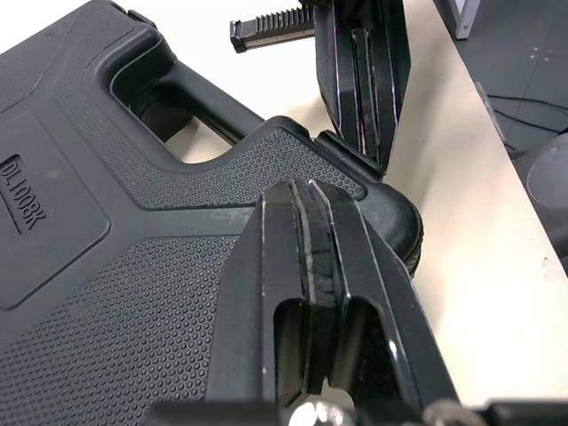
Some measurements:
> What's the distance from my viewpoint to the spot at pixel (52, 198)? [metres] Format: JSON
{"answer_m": 0.132}
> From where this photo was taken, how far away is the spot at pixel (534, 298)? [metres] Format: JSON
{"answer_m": 0.133}
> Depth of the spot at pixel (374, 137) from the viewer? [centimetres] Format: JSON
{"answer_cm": 13.4}
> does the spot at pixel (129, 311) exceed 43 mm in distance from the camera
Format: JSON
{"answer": true}
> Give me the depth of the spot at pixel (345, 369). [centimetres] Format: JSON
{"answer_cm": 6.2}
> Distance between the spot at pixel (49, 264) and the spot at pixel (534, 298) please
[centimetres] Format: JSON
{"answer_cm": 17.9}
